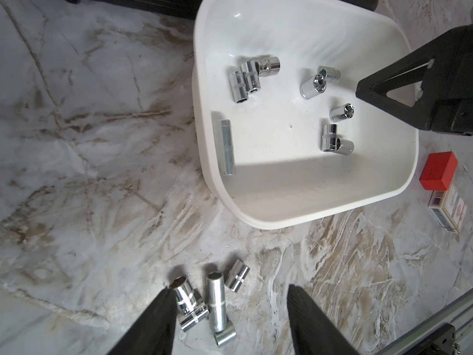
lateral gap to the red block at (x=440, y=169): right: 13.5 in
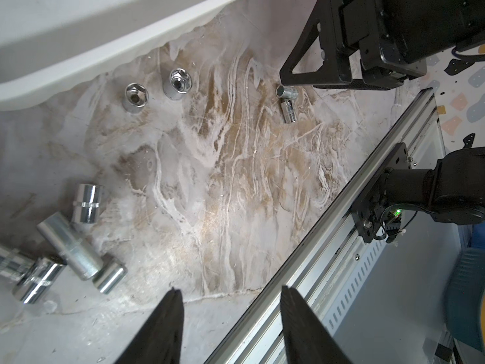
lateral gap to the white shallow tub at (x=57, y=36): left: 4.8 in
